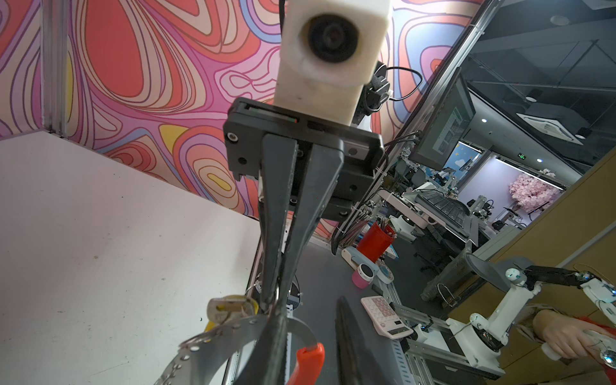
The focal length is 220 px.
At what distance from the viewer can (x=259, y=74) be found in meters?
0.65

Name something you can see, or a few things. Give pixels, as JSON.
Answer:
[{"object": "keyring", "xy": [213, 338]}]

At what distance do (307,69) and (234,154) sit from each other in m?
0.08

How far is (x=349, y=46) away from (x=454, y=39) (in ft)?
2.51

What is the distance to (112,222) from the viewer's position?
0.53 meters

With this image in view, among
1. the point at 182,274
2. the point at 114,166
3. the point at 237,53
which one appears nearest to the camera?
the point at 182,274

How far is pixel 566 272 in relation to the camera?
57.6 cm

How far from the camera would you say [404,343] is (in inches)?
26.22

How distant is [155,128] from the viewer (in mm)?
710

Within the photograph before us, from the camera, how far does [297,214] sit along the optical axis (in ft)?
0.35

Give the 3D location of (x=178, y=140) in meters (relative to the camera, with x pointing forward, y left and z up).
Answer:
(0.729, 0.446, 0.155)

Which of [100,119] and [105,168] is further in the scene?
[100,119]

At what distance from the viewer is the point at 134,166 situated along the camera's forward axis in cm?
76.7

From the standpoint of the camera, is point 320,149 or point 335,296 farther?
point 335,296

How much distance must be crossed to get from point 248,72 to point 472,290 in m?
2.29

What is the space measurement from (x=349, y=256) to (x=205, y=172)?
623 mm

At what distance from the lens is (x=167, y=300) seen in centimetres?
45.5

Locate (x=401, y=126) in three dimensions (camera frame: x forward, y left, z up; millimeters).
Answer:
(731, -309, 197)
